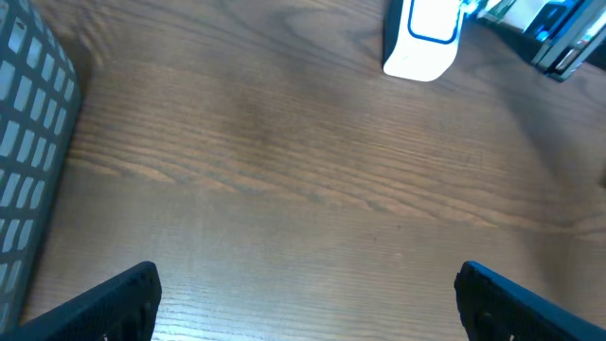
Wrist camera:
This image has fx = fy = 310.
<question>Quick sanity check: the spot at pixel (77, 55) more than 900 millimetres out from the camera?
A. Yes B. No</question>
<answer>B</answer>
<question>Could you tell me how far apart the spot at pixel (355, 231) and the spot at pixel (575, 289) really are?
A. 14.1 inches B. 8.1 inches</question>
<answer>A</answer>
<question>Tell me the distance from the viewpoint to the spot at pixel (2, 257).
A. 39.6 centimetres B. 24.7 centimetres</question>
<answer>B</answer>
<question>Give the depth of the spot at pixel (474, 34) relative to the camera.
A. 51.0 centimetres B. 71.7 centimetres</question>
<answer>A</answer>
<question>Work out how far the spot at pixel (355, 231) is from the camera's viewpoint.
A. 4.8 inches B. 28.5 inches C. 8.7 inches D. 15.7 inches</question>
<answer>D</answer>
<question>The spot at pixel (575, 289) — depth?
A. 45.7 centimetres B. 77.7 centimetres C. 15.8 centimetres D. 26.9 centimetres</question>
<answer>A</answer>
